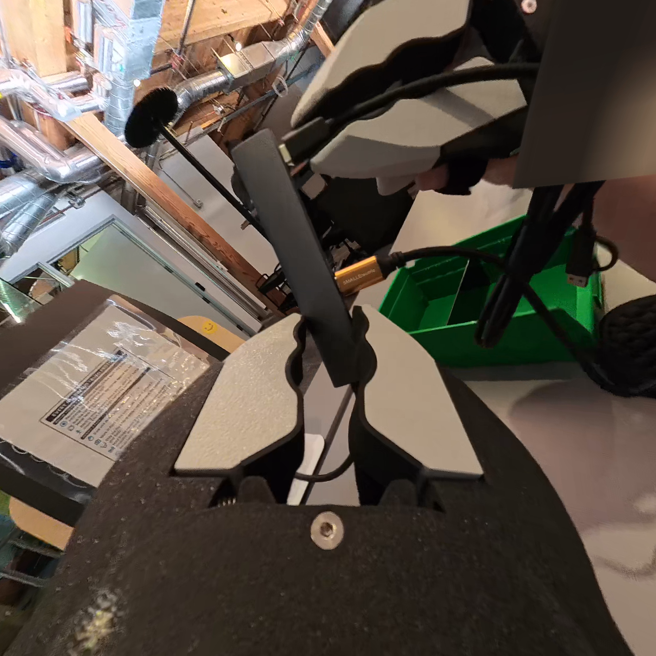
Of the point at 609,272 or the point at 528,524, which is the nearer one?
the point at 528,524

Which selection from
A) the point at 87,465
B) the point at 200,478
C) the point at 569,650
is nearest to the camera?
the point at 569,650

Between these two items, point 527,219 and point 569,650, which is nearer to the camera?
point 569,650

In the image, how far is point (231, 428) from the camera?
71mm

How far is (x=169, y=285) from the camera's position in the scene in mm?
4028

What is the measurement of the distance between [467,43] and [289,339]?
162 millimetres

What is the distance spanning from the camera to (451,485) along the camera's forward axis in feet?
0.196

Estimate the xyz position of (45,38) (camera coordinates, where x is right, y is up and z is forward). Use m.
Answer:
(-1.957, 2.004, 2.016)

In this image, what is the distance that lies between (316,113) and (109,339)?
1.517 ft

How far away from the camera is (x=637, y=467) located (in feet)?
0.784

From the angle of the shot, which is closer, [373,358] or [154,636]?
[154,636]

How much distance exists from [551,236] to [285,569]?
0.169 meters

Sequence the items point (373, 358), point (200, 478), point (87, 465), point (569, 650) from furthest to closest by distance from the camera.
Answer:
point (87, 465)
point (373, 358)
point (200, 478)
point (569, 650)

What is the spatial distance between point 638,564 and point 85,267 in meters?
4.981

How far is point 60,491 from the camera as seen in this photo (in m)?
0.350

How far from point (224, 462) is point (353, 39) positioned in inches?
6.38

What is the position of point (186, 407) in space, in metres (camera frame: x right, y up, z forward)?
(-0.038, -0.022, 0.077)

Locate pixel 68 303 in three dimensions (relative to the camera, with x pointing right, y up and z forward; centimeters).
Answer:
(-44.8, 4.2, 49.5)

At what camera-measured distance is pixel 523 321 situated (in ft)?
1.009

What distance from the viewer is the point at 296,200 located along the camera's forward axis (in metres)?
0.126

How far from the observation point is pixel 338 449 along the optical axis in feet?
1.654

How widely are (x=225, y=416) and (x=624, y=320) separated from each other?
0.427 m

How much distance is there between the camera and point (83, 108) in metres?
2.287
